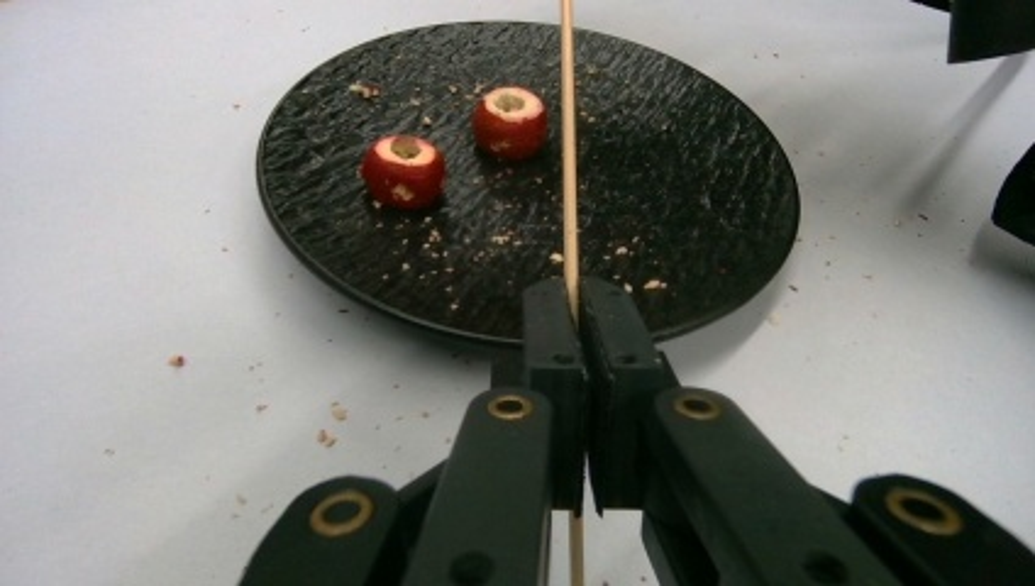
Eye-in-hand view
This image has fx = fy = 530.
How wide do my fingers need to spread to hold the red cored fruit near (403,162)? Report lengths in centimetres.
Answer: 2.9 cm
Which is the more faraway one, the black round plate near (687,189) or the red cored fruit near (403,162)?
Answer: the black round plate
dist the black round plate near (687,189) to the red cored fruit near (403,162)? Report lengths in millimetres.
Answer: 113 mm
